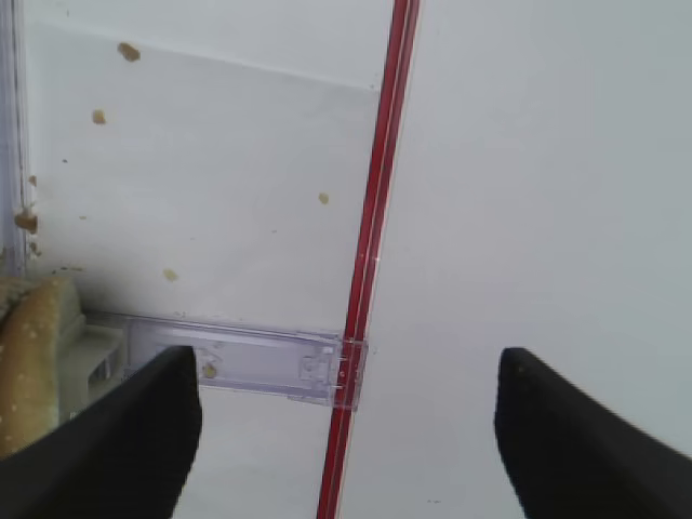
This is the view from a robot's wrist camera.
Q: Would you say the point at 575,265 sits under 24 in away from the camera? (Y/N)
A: Y
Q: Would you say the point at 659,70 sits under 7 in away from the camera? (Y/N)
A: N
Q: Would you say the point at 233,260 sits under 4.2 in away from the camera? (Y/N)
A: N
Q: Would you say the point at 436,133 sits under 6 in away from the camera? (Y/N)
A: N
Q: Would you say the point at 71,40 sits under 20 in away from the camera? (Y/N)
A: Y
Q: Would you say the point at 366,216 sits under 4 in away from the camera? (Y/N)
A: N
